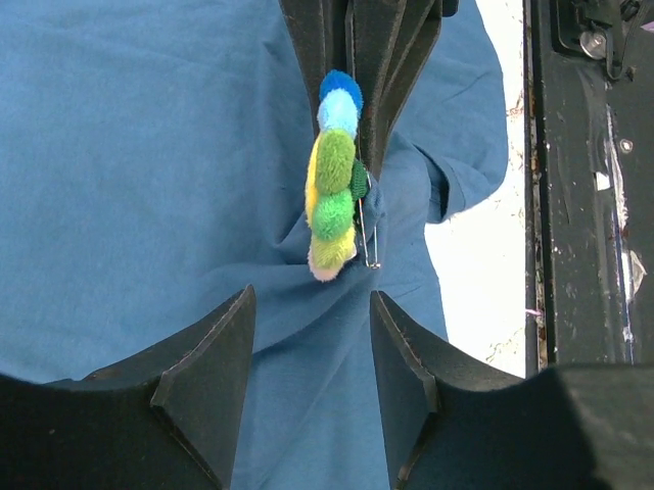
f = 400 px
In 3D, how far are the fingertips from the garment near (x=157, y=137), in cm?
16.9
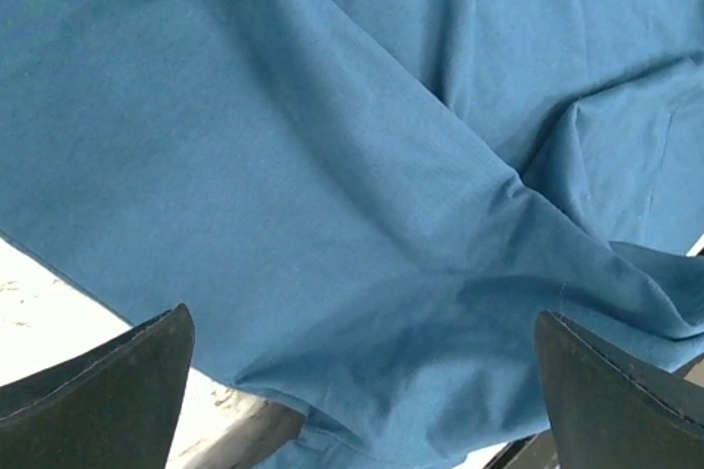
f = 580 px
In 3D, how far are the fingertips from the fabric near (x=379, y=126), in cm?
9.4
